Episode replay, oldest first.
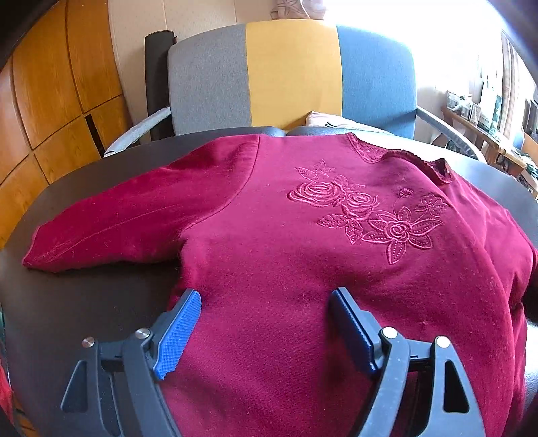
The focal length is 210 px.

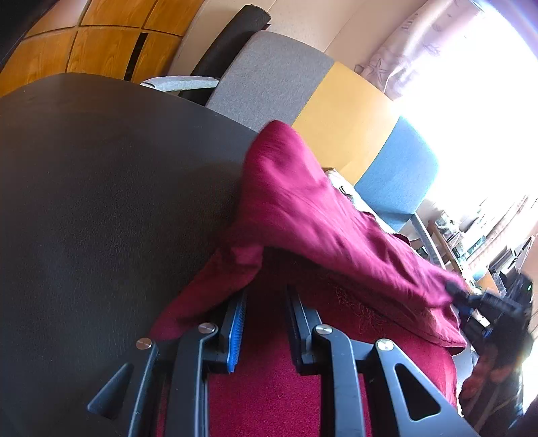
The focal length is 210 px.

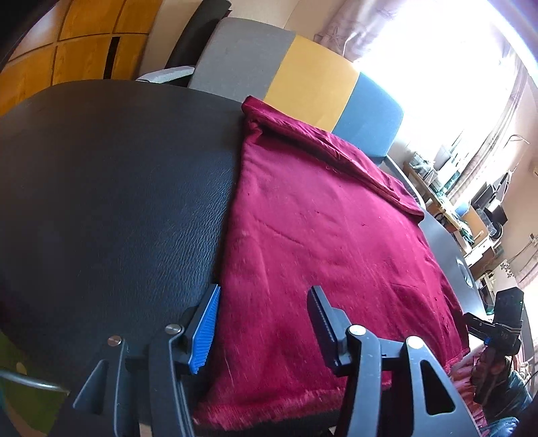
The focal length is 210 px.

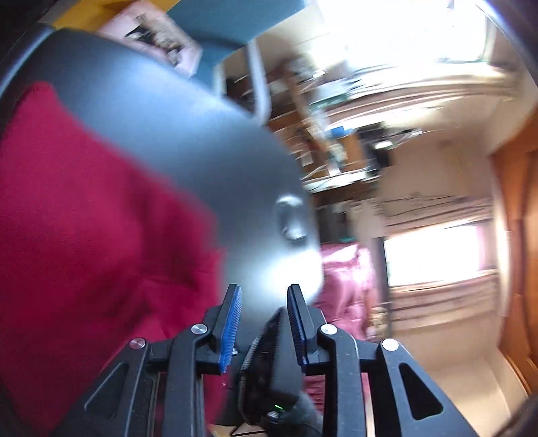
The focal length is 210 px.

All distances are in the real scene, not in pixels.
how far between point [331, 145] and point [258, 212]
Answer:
Approx. 1.301 m
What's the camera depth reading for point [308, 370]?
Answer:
Approx. 0.065 m
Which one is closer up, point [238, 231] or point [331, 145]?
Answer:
Point [238, 231]
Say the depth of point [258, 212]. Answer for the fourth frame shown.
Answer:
Approx. 0.482 m
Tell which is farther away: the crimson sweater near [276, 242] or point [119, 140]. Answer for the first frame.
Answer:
Point [119, 140]
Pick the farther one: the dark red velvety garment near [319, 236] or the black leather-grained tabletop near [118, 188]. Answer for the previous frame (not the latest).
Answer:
The dark red velvety garment
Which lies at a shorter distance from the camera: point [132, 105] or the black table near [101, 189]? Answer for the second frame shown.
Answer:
The black table near [101, 189]
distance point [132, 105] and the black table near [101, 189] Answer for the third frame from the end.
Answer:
Approx. 0.203 m
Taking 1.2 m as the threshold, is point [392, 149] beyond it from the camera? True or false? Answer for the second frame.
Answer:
False
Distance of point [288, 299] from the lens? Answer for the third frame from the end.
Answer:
Approx. 0.102 m
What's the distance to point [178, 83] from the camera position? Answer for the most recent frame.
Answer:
Approx. 0.300 m
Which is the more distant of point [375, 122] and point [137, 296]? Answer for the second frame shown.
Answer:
Point [375, 122]
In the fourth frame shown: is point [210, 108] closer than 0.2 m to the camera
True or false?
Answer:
False
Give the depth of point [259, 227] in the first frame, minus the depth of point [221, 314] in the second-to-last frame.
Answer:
0.030 m
